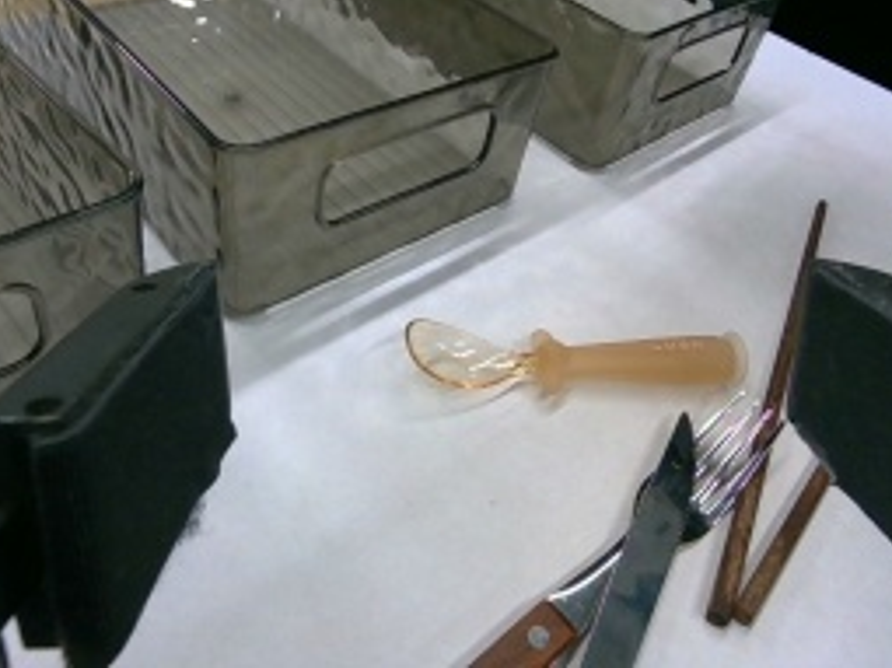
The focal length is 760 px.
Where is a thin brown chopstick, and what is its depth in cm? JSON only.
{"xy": [743, 522], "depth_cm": 23.9}
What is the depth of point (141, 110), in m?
0.262
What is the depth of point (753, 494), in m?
0.250
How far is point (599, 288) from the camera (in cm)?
32.1
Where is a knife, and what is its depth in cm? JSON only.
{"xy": [655, 536], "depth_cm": 23.1}
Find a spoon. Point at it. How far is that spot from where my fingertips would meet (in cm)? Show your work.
Where the fingertips would meet: at (515, 299), depth: about 11.4 cm
Spoon: at (676, 361), depth: about 27.7 cm
Ahead = object depth - fingertip depth = 27.7 - 11.4 = 16.3 cm
Right of the fingertips: about 7.3 cm
Down from the fingertips: about 3.4 cm
Distance = sqrt(ahead^2 + right^2 + down^2) = sqrt(16.3^2 + 7.3^2 + 3.4^2) = 18.2 cm
